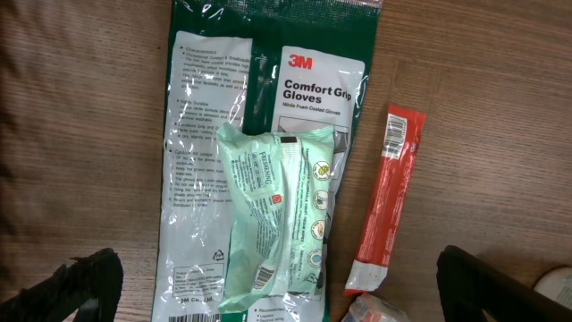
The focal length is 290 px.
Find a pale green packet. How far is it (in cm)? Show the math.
Location: (277, 164)
Opposite edges: (275, 133), (275, 294)
Apparent size = 294 - 133 = 161 px
Real size ~ 10.8 cm
Distance from the camera = focal length * real size / apparent size = 290 * 10.8 / 161 = 19.5 cm
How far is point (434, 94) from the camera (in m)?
0.228
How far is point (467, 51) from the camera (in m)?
0.227
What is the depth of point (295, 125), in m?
0.201
